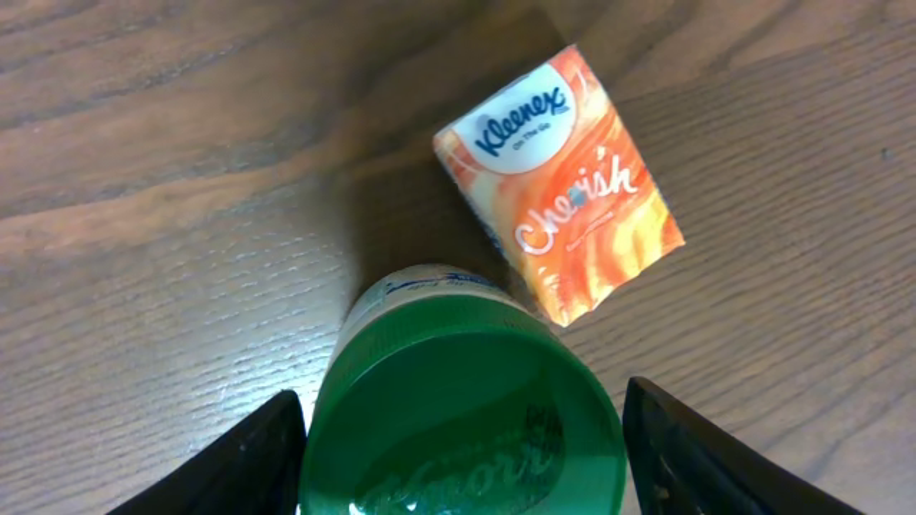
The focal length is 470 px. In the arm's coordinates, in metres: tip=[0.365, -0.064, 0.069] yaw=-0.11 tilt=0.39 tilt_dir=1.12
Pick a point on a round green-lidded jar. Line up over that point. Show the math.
Round green-lidded jar: at (430, 358)
Going straight down, the gripper lands at: (452, 425)
Error right in the picture ≈ -0.006 m
Error up in the picture ≈ 0.016 m
Picture right, in the arm's axes = (cos(yaw), sin(yaw)) = (cos(-0.11), sin(-0.11)) = (0.994, -0.110)
Picture up, in the arm's axes = (-sin(yaw), cos(yaw)) = (0.110, 0.994)
Move = error right × picture right + error up × picture up = -0.006 × (0.994, -0.110) + 0.016 × (0.110, 0.994) = (-0.004, 0.017) m
Target = tip + move = (0.365, -0.064) + (-0.004, 0.017) = (0.361, -0.047) m
Length of the move = √((-0.004)² + 0.017²) = 0.017 m
Lined up to begin with (within 0.02 m)? 0.017 < 0.02, so yes
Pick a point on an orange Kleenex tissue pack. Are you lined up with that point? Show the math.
Orange Kleenex tissue pack: at (561, 183)
Going straight down, the gripper lands at: (452, 425)
Error right in the picture ≈ 0.039 m
Error up in the picture ≈ 0.055 m
Picture right, in the arm's axes = (cos(yaw), sin(yaw)) = (cos(-0.11), sin(-0.11)) = (0.994, -0.110)
Picture up, in the arm's axes = (-sin(yaw), cos(yaw)) = (0.110, 0.994)
Move = error right × picture right + error up × picture up = 0.039 × (0.994, -0.110) + 0.055 × (0.110, 0.994) = (0.045, 0.050) m
Target = tip + move = (0.365, -0.064) + (0.045, 0.050) = (0.410, -0.014) m
Length of the move = √(0.045² + 0.050²) = 0.067 m
Lined up (within 0.02 m)? 0.067 ≥ 0.02, so no
